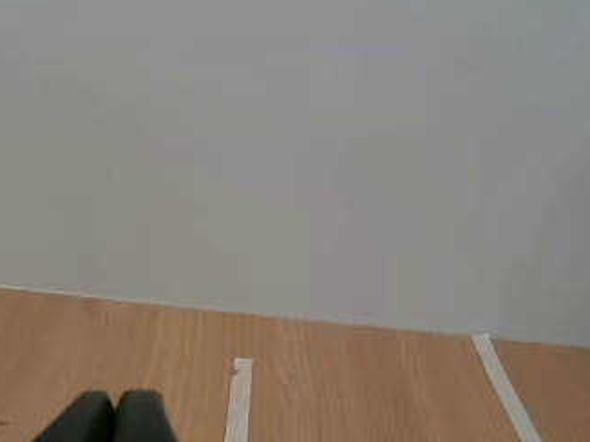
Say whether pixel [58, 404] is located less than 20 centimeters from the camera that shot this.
no
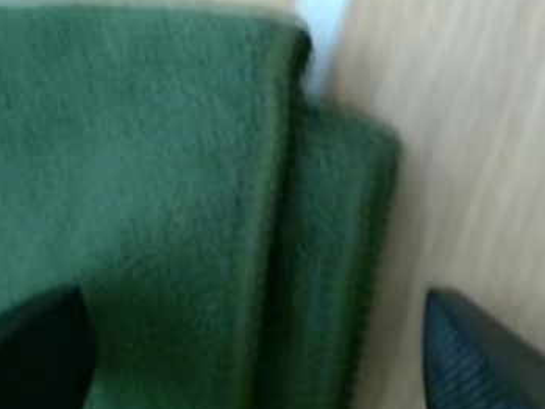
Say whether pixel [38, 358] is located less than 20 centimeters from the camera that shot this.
yes
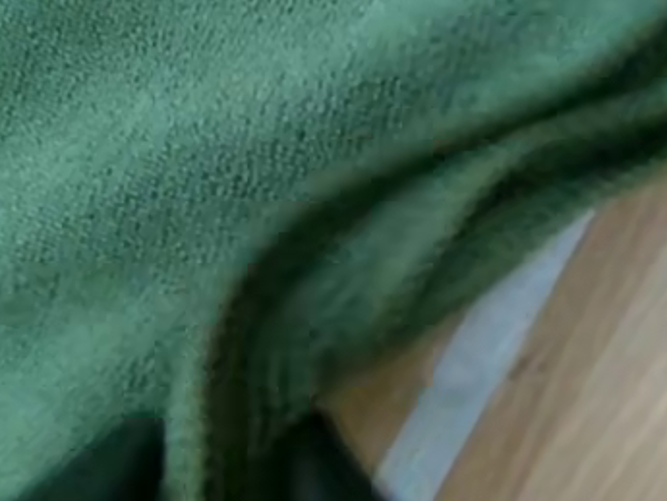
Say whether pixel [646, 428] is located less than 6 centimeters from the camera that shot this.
no
